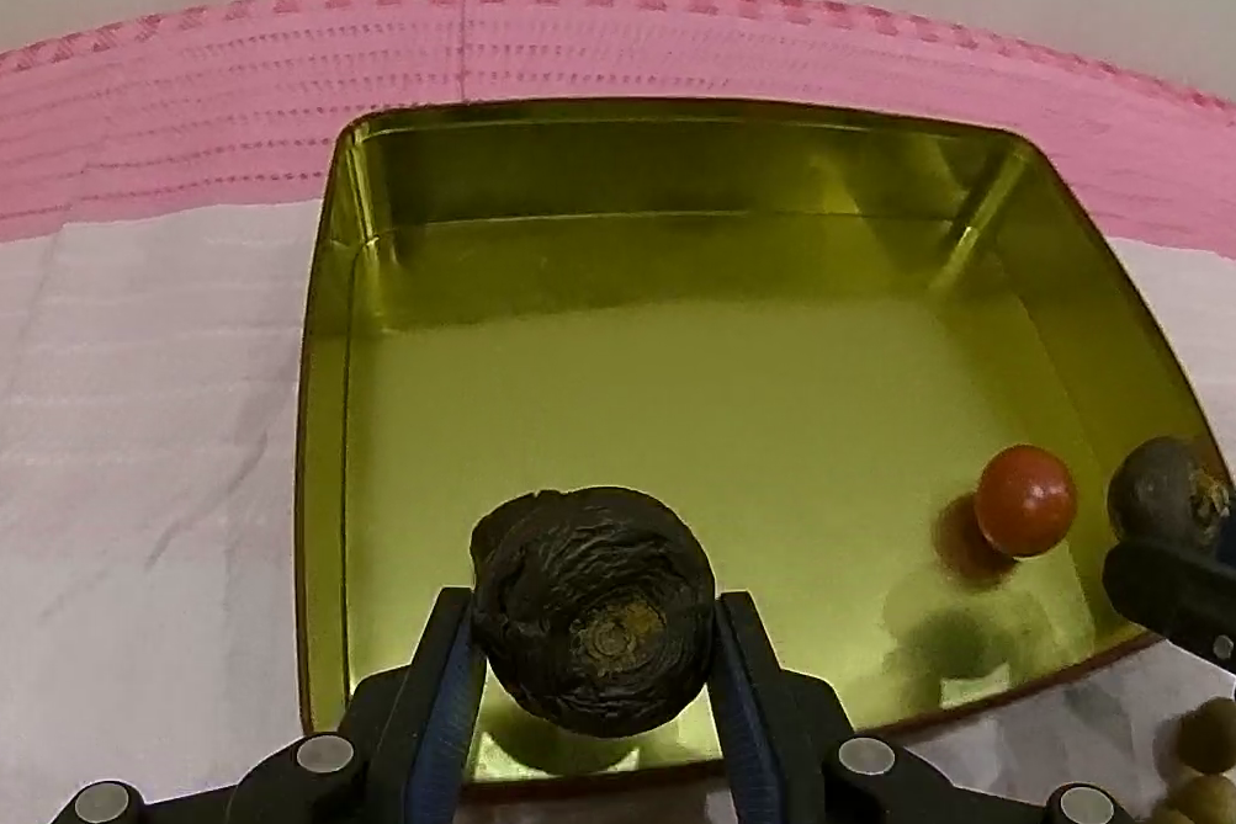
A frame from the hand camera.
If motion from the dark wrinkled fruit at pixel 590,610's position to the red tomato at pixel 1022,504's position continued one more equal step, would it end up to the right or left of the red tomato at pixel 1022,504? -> right
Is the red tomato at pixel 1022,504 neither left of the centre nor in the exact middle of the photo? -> yes
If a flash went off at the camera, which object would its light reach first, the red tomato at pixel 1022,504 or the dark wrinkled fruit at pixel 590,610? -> the dark wrinkled fruit
